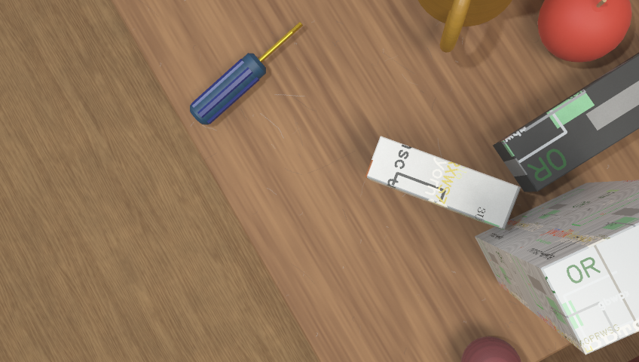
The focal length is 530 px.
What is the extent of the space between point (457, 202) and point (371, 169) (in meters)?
0.059

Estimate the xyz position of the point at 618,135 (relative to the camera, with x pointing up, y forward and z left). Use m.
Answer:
(0.031, 0.363, -0.204)

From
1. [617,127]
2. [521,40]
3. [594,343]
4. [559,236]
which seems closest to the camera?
[594,343]

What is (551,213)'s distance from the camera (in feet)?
1.139

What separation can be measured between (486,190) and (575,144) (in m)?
0.079

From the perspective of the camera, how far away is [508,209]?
0.342 meters

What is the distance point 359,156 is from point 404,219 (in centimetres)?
6.1

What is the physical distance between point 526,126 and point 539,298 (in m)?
0.145

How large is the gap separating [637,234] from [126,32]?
113.2 cm

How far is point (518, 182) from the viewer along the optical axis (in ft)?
1.322

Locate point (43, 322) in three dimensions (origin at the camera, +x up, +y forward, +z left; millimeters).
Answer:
(-309, 1160, 603)

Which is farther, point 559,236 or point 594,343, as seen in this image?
point 559,236

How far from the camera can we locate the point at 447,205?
347mm

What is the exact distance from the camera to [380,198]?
42.1 cm

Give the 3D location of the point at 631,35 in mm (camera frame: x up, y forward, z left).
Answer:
(110, 400, -235)

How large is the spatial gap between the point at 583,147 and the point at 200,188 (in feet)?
2.865

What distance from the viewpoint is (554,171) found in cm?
36.8

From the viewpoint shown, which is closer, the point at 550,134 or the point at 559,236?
the point at 559,236

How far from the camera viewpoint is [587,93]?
0.367 meters

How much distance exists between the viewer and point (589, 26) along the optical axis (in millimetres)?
354

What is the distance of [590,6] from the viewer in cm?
35.2

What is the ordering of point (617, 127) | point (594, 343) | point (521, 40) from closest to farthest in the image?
point (594, 343), point (617, 127), point (521, 40)

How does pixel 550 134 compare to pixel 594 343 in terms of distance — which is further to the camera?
pixel 550 134
